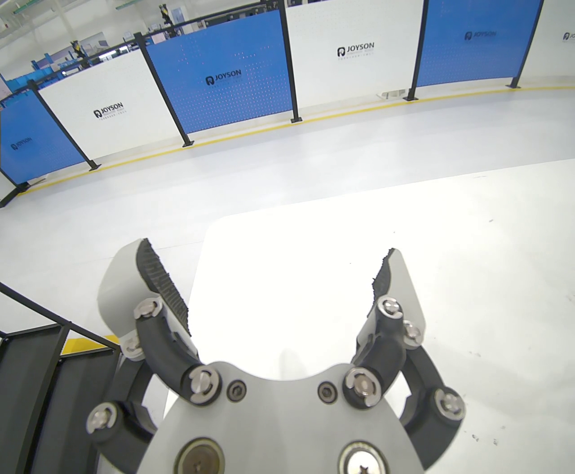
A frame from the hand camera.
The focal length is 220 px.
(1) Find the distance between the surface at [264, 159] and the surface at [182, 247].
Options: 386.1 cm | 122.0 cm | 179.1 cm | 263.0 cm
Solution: 122.0 cm
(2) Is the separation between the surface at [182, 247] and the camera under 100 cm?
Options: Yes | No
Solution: No
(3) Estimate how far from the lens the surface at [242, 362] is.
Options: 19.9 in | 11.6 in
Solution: 11.6 in
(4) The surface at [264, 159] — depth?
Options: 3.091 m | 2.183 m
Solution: 2.183 m
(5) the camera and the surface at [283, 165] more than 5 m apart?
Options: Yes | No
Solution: No
